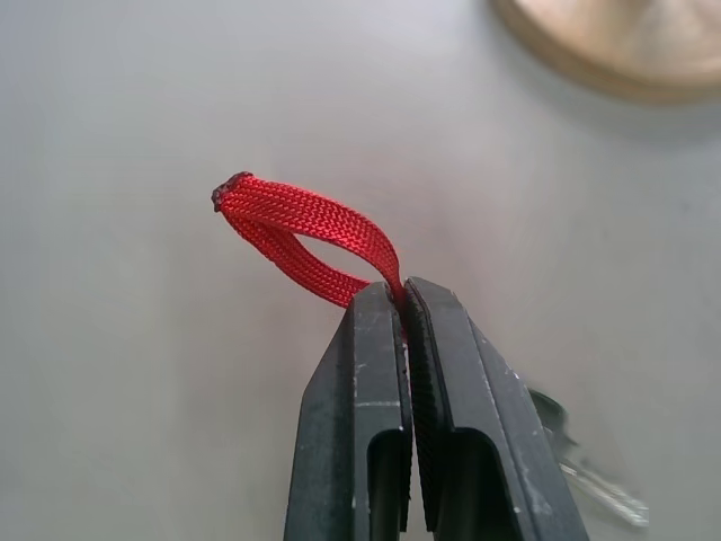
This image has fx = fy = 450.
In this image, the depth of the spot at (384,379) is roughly 2.5 inches.
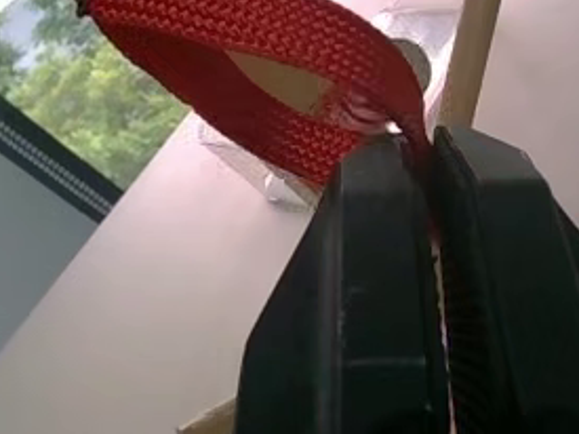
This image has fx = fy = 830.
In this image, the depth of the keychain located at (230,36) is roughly 3.4 inches.
